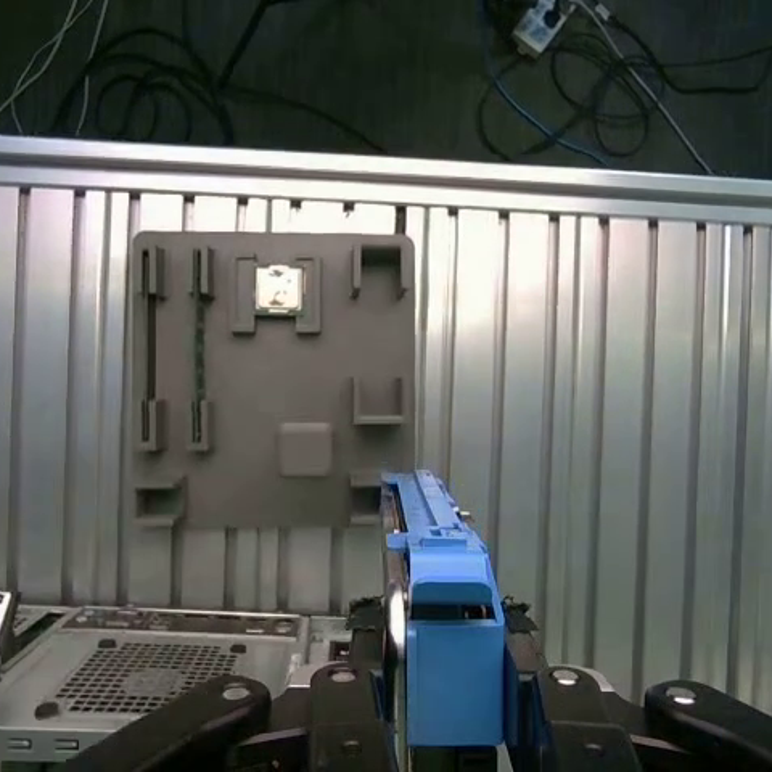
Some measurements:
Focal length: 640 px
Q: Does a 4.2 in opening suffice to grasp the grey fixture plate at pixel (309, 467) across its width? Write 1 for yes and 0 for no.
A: 0
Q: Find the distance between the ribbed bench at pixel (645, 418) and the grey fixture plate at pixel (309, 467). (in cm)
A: 26.3
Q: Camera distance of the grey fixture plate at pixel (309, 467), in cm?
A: 47.0
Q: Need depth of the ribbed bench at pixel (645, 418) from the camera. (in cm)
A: 49.7
